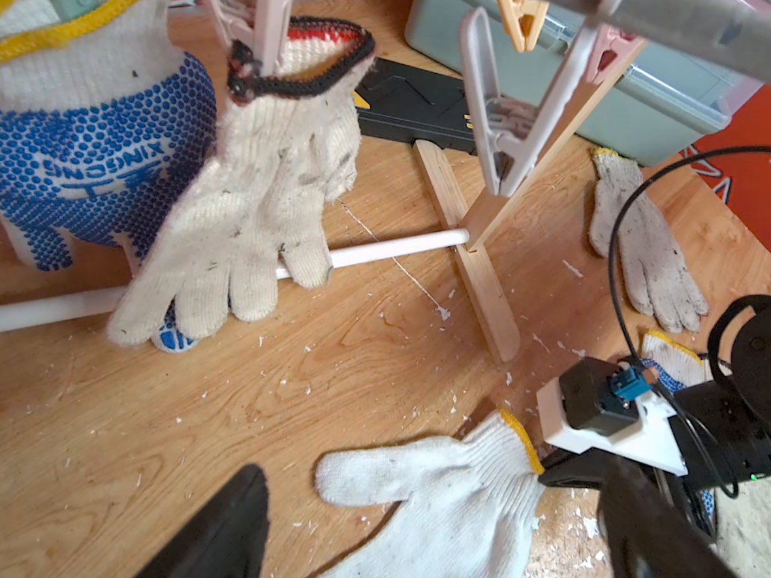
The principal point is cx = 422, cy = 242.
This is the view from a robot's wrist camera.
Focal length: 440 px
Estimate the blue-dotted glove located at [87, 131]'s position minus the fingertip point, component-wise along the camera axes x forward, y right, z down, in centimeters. (9.9, -15.3, -9.3)
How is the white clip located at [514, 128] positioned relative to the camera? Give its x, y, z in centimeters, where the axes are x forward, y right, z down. (13.2, 2.5, -3.0)
